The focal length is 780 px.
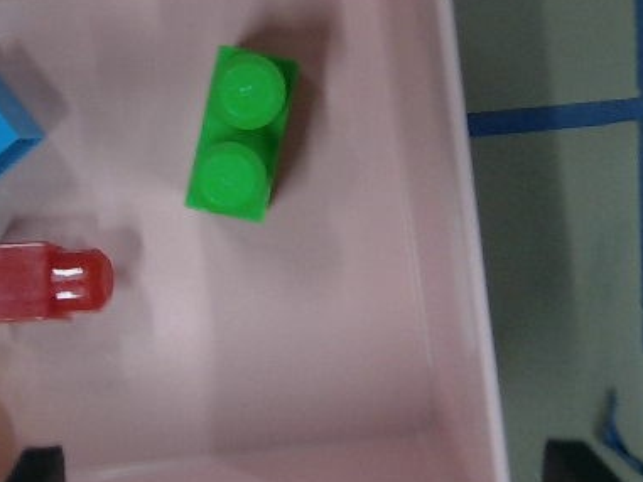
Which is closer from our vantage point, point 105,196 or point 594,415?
point 105,196

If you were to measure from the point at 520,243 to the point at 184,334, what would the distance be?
0.150 meters

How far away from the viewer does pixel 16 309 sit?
1.019 feet

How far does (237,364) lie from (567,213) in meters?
0.155

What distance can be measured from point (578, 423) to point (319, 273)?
0.422 feet

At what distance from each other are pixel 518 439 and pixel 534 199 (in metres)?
0.105

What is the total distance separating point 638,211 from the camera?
0.341 m

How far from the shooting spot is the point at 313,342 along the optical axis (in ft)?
1.141

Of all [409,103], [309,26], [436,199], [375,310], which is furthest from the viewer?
[375,310]

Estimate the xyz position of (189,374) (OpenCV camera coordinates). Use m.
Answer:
(-0.059, 0.060, 0.351)

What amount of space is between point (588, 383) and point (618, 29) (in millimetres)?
150

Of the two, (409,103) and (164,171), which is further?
(164,171)

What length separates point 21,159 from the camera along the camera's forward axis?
0.330 m

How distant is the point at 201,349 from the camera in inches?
13.72

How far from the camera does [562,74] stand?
33.1 cm

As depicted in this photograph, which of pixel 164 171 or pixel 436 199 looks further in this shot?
pixel 164 171

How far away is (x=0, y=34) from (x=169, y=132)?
0.085 meters

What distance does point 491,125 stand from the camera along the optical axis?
13.13 inches

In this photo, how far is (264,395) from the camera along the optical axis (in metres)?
0.352

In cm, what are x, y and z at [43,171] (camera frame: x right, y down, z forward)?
(-12.2, -3.0, 33.3)

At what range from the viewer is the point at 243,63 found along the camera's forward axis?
0.887ft

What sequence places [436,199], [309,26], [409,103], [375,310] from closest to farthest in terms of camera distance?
[436,199]
[409,103]
[309,26]
[375,310]

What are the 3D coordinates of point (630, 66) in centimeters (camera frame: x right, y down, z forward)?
(12.6, -7.2, 33.1)
